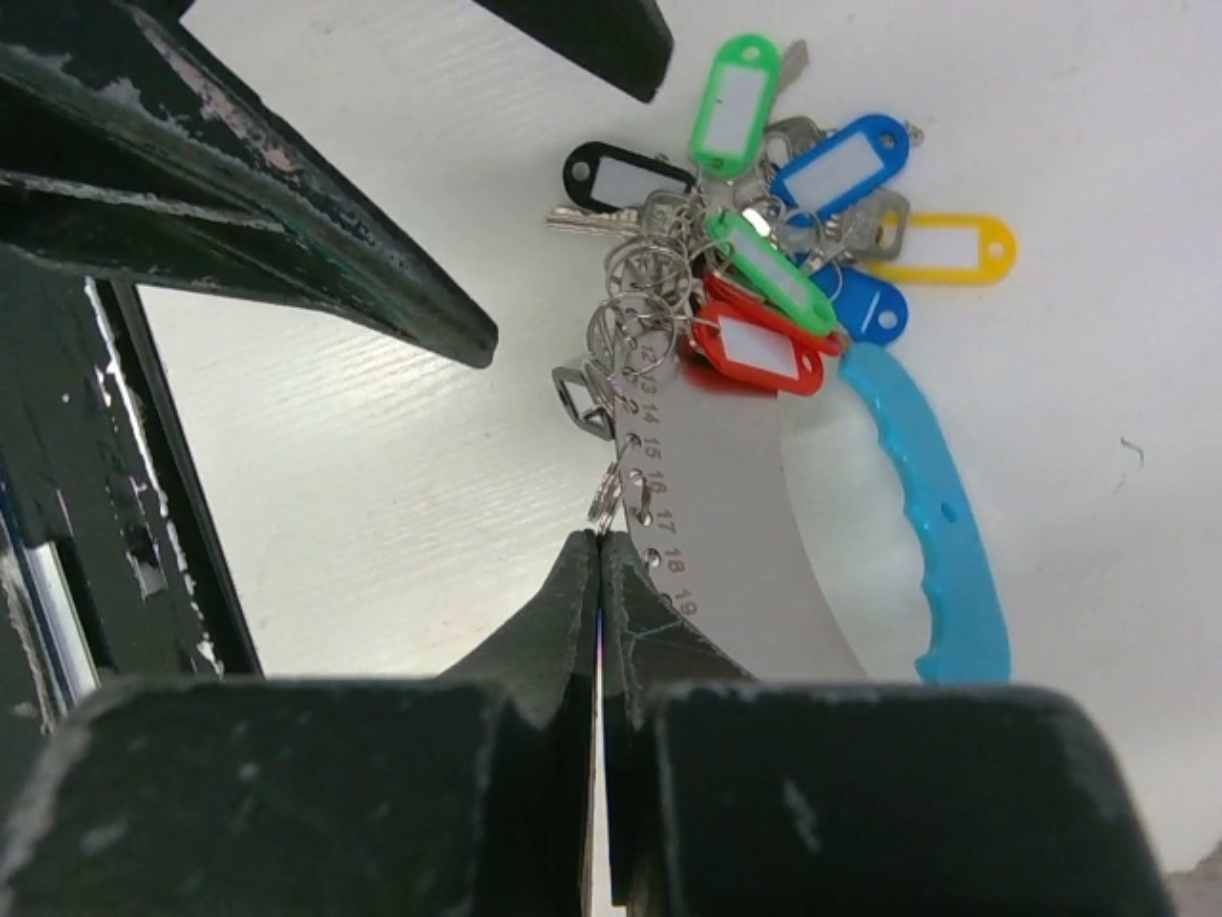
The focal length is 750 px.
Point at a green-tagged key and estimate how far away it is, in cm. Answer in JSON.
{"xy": [745, 77], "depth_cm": 24.3}
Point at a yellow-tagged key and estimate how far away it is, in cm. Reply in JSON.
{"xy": [957, 249], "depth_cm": 23.8}
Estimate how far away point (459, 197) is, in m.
0.26
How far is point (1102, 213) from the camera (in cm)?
23.3
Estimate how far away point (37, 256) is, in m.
0.12
